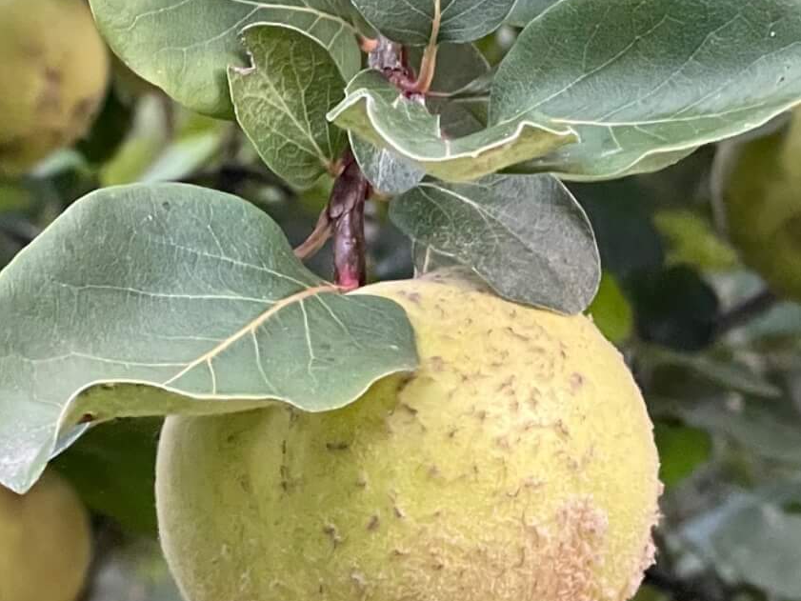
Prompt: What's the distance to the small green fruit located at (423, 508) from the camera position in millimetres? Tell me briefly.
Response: 406 millimetres, roughly.

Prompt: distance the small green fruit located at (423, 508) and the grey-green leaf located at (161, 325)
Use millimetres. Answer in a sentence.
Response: It comes to 59 millimetres.

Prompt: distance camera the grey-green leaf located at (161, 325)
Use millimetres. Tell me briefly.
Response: About 373 millimetres from the camera.

